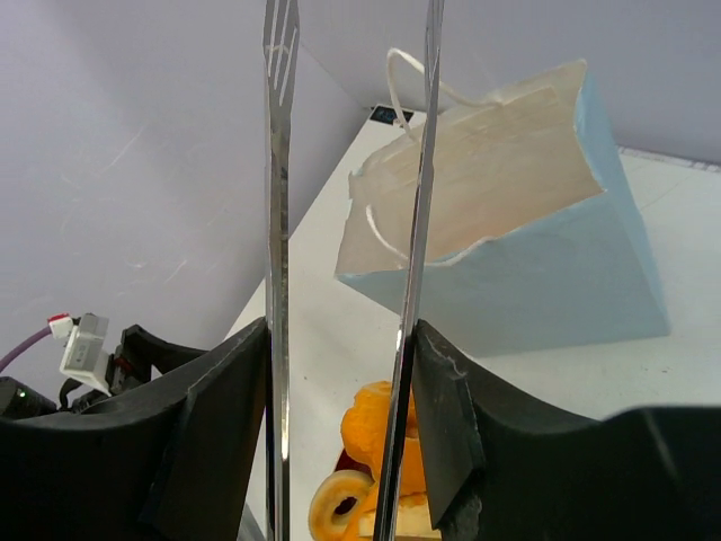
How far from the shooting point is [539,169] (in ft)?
1.332

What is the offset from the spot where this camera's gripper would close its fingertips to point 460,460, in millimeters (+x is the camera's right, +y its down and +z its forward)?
(24, 16, -72)

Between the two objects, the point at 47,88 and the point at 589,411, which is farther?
the point at 47,88

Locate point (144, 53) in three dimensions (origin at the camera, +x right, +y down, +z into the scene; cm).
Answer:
(-33.2, -34.4, 67.1)

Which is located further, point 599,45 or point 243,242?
point 243,242

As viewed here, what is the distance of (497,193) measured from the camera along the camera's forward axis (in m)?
0.436

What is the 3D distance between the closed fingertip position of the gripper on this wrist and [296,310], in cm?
65.5

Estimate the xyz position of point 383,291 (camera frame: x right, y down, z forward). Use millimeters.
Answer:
(19, 12, 373)

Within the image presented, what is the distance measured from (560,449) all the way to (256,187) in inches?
34.05

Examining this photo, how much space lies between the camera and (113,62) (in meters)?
0.652

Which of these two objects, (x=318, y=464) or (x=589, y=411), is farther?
(x=318, y=464)

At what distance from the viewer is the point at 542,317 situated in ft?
1.326

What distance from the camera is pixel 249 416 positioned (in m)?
0.115

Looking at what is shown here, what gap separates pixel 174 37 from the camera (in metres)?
0.685

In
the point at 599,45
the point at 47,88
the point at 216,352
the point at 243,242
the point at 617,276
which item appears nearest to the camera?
the point at 216,352

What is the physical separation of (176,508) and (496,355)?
0.504 meters

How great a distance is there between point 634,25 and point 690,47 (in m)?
0.050

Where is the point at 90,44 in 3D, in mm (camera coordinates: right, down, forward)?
(-390, -335, 628)

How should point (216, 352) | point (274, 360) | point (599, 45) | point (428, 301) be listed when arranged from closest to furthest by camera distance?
point (216, 352) → point (274, 360) → point (428, 301) → point (599, 45)

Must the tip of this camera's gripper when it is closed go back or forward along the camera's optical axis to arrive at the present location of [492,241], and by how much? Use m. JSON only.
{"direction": "forward", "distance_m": 0.137}

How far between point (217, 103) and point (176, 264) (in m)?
0.300

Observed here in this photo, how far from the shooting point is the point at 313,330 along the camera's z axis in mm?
746

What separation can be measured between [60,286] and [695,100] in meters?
0.896

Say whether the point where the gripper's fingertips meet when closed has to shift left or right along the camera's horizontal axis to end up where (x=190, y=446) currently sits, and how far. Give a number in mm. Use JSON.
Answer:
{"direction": "left", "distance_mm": 23}

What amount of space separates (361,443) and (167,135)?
1.927 ft

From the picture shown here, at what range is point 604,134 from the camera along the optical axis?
1.036 ft

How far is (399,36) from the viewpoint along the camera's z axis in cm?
62.5
